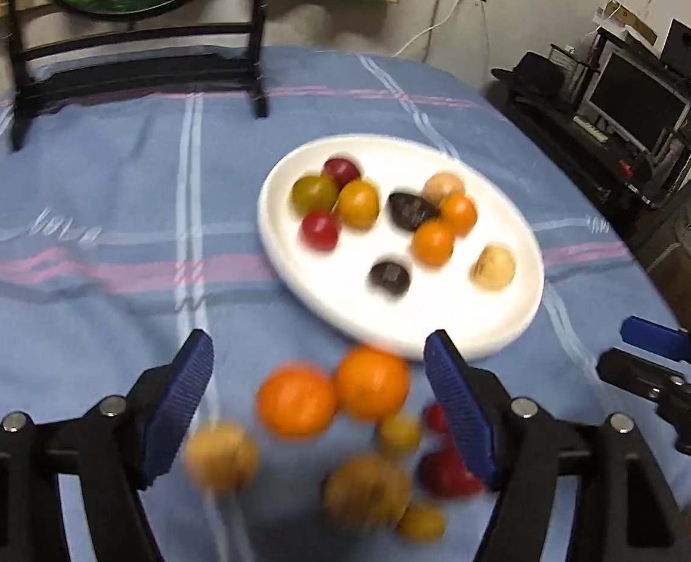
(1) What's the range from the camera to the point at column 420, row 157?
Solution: 0.378 m
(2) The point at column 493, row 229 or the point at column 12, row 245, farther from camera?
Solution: The point at column 493, row 229
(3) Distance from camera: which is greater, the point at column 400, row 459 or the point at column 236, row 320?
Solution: The point at column 236, row 320
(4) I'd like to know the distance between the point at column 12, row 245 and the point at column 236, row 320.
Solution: 0.217 m
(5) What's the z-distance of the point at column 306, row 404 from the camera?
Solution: 0.191 m
